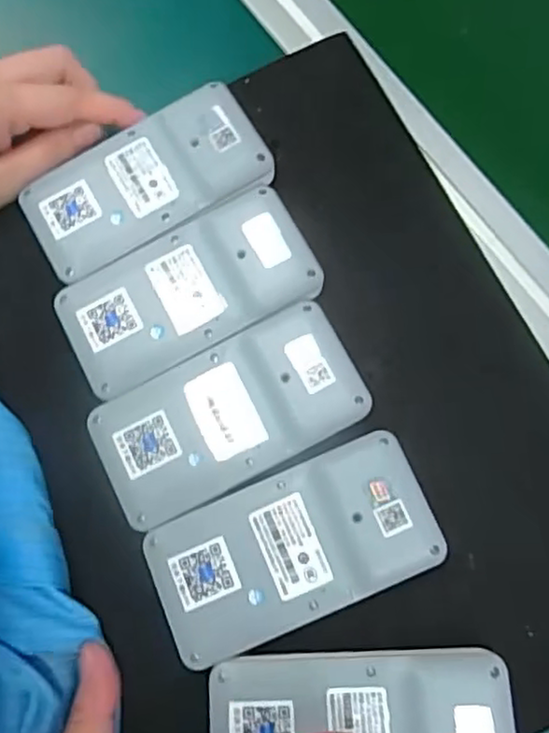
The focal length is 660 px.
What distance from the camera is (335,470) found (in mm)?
295

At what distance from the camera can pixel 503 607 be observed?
0.30m

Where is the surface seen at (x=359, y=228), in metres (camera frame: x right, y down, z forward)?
(0.044, -0.072, 0.342)

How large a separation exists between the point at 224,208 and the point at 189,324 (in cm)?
6.1

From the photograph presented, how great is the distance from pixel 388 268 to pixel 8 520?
0.21 metres

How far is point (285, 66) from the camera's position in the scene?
363mm

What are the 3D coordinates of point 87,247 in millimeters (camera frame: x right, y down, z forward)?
(-94, -60, 331)

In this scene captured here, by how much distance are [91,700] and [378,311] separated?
0.22 m

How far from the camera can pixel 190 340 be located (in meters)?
0.32

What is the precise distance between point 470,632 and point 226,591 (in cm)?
11.0

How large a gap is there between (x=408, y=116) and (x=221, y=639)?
27.7 cm

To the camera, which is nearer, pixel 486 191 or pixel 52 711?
pixel 52 711

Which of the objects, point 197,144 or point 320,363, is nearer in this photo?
point 320,363

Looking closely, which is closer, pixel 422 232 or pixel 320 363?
pixel 320 363

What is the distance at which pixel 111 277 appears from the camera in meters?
0.33

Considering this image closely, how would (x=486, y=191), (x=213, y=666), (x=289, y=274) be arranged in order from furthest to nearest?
(x=486, y=191), (x=289, y=274), (x=213, y=666)

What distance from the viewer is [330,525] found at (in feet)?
0.95

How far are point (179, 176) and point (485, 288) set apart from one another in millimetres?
164

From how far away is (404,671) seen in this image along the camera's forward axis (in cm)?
27.9

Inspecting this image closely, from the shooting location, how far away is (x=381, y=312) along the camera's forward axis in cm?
33.1

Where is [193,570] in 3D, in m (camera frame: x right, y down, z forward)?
(-0.035, 0.089, 0.292)

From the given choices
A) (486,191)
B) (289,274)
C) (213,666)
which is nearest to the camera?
(213,666)

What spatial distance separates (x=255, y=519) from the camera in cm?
29.6
